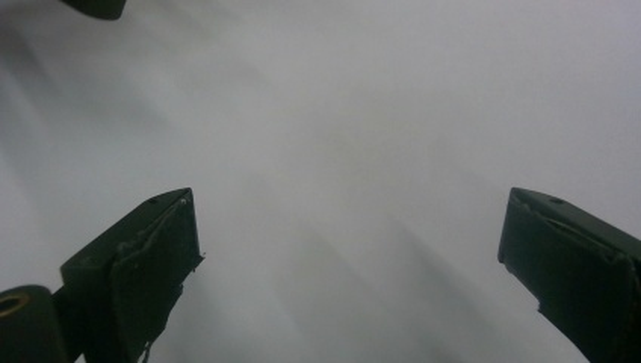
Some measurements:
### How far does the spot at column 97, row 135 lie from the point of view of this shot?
~16.3cm

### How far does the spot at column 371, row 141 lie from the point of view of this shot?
~15.0cm

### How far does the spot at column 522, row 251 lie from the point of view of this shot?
~8.2cm

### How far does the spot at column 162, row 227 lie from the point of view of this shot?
~7.2cm

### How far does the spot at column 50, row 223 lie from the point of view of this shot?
~14.1cm

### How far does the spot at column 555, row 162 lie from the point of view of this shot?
~14.4cm

